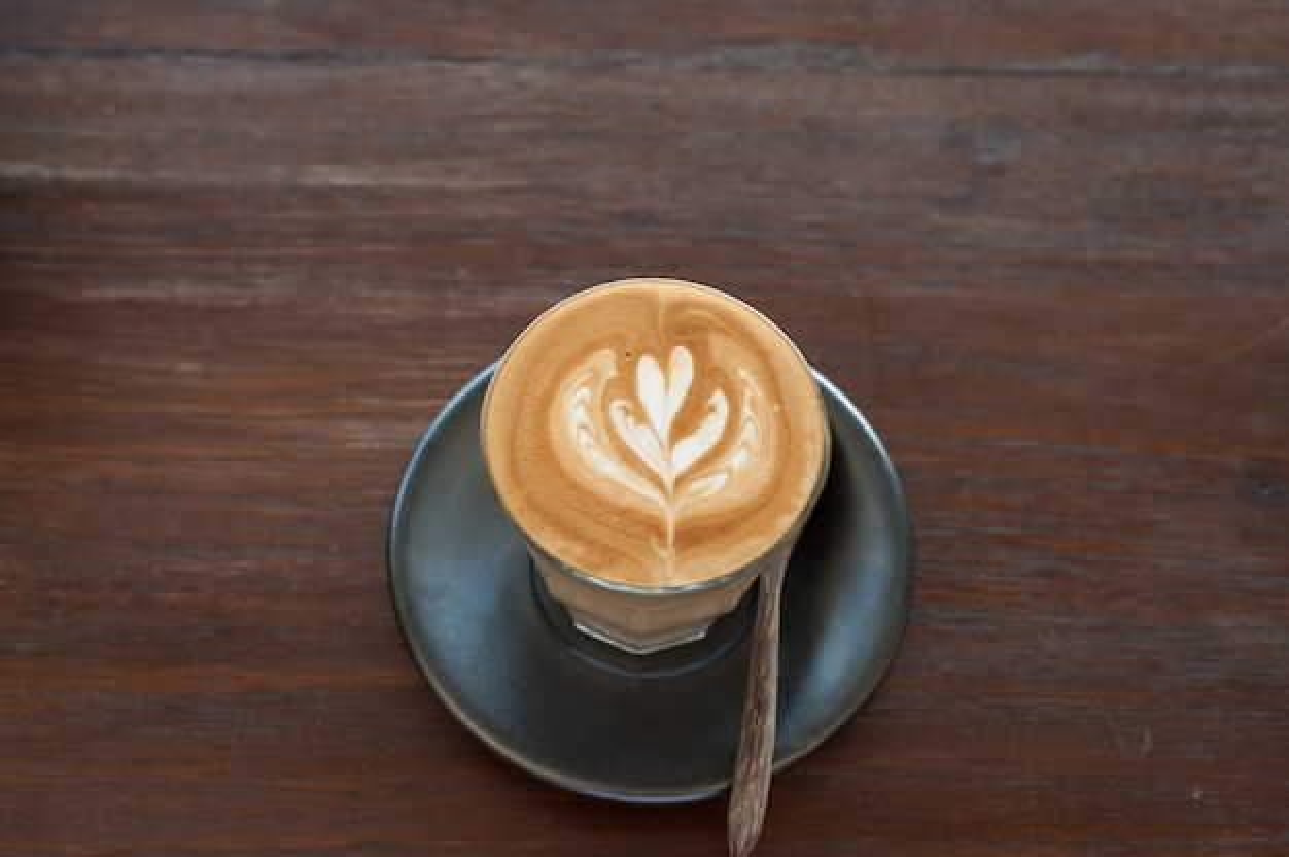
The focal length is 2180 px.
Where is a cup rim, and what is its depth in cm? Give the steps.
Location: (682, 586)
Edges: (489, 388), (814, 507)
Size in the image = √((814 - 489)² + (507 - 388)²) = 346 px
Physical size ≈ 8.5 cm
Depth = focal length × physical size / size in the image = 2180 × 8.5 / 346 = 53.6 cm
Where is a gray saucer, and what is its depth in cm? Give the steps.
Location: (620, 693)
Edges: (398, 619), (900, 631)
Size in the image = √((900 - 398)² + (631 - 619)²) = 502 px
Physical size ≈ 13.3 cm
Depth = focal length × physical size / size in the image = 2180 × 13.3 / 502 = 57.8 cm
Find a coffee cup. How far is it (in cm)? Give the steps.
Location: (653, 456)
Edges: (645, 654), (657, 279)
Size in the image = √((657 - 645)² + (654 - 279)²) = 375 px
Physical size ≈ 9.3 cm
Depth = focal length × physical size / size in the image = 2180 × 9.3 / 375 = 54.1 cm
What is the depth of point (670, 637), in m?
0.576
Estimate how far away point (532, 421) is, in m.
0.540
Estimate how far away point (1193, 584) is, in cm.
60.6
